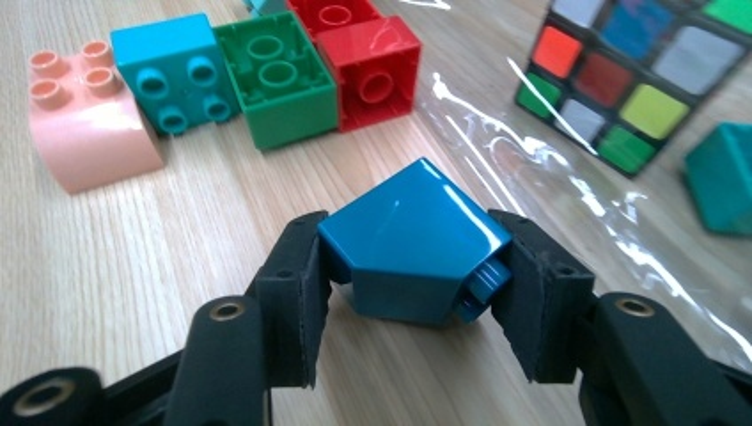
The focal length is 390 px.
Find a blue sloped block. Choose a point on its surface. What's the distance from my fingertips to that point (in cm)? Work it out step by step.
Where the fingertips would meet: pixel (405, 235), depth ≈ 11.2 cm
Blue sloped block: pixel (412, 247), depth ≈ 7.6 cm
Forward = object depth - fingertip depth = 7.6 - 11.2 = -3.6 cm
Right of the fingertips ≈ -0.2 cm
Down from the fingertips ≈ 0.0 cm
Distance = sqrt(forward^2 + right^2 + down^2) = sqrt((-3.6)^2 + (-0.2)^2 + 0.0^2) = 3.6 cm
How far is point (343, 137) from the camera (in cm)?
14.8
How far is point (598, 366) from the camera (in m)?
0.062
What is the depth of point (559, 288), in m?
0.065
